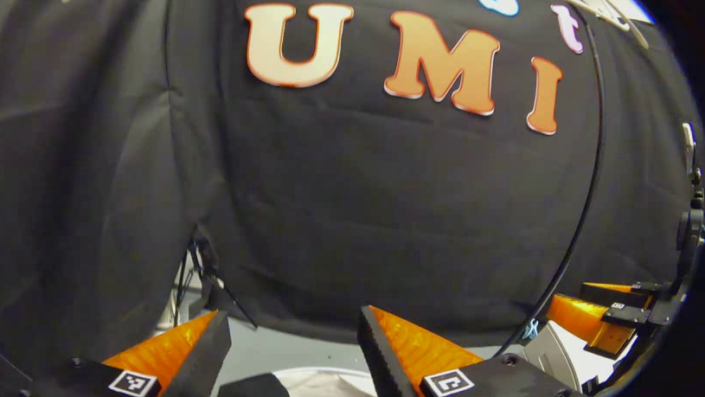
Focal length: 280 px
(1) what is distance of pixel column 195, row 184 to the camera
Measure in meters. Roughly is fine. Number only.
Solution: 0.83
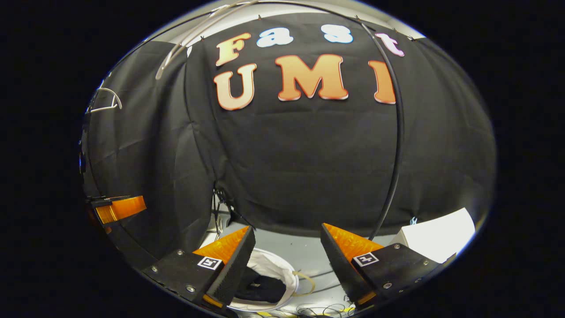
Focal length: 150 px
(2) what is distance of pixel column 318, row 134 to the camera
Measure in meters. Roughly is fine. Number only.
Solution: 0.74
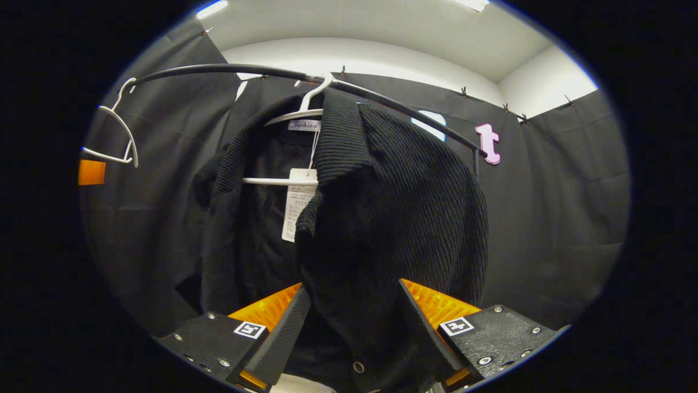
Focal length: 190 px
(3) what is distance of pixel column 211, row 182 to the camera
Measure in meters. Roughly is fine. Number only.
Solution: 0.25
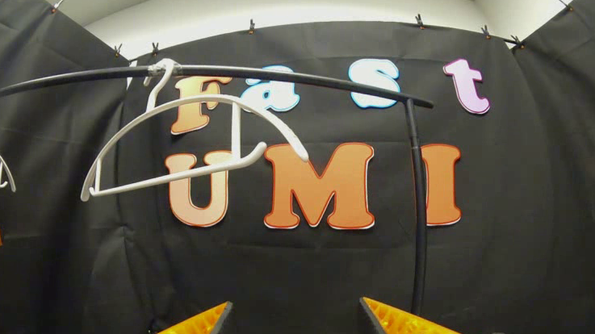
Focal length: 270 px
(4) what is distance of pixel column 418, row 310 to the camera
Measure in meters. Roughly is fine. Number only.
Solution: 0.33
